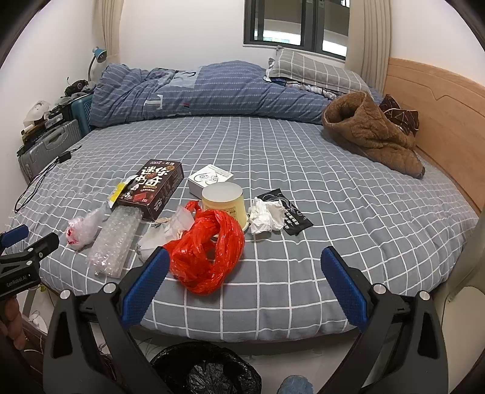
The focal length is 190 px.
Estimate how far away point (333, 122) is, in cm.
68.8
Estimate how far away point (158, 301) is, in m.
0.212
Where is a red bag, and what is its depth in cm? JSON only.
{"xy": [201, 275], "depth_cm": 19.6}
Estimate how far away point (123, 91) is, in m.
0.782
